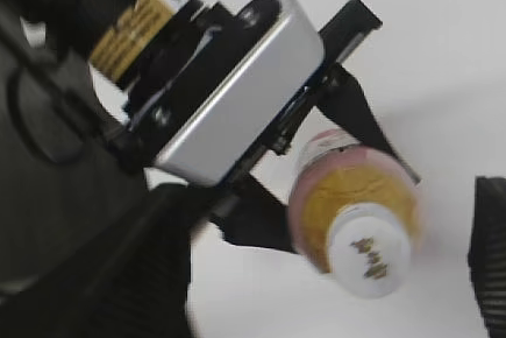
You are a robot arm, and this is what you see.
(1) Need to know: does aligning with the white cap at pixel (368,239) require a leftward move of the jaws?
Solution: no
(2) Work out how far the bottle at pixel (353,213) is from the camera's viewpoint. (in cm) No need to be exact.
Solution: roughly 20 cm
(3) Along the line the hand is pointing, how far ahead of the fingertips does the white cap at pixel (368,239) lie in cm? No need to be exact.
Solution: roughly 6 cm
(4) What vertical correction in the tool frame aligns the tool tip with the white cap at pixel (368,239) in cm? No need to be exact.
Solution: down 5 cm
